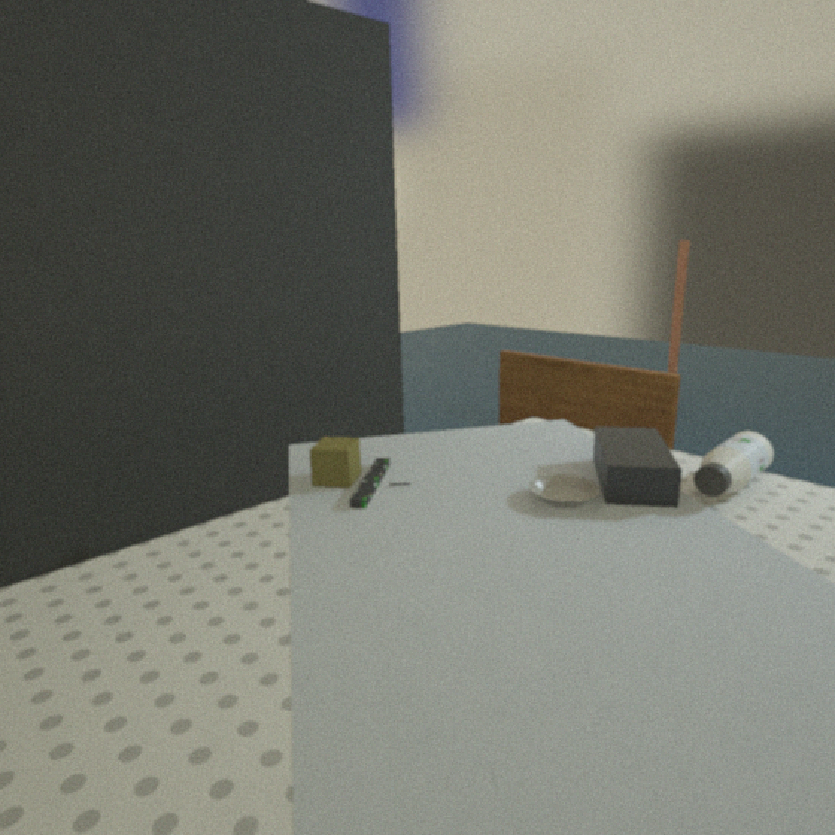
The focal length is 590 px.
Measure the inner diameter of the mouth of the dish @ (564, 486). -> 65 millimeters.
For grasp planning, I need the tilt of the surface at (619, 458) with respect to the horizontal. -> 1 degree.
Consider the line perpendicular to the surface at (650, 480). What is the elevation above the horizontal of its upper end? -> 0 degrees.
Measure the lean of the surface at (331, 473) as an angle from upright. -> 0 degrees.
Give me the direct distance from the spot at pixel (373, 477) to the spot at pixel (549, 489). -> 181 millimeters.
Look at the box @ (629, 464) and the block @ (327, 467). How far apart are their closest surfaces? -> 254 millimeters.
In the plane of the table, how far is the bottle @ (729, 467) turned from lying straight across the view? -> 44 degrees.
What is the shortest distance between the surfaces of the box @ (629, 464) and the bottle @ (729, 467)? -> 17 millimeters.
